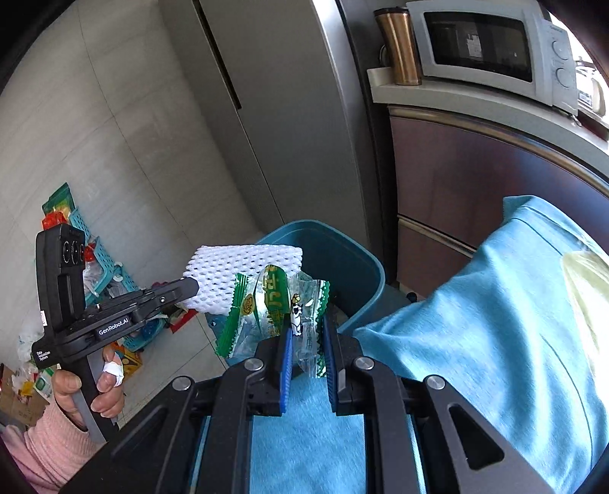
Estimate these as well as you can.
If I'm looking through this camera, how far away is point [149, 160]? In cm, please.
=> Somewhere near 88.1 cm.
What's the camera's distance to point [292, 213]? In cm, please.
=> Roughly 95.7 cm from the viewpoint.
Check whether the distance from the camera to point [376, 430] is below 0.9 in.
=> no
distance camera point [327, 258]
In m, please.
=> It's roughly 0.346 m from the lens.
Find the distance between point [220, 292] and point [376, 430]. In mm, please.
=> 188 mm
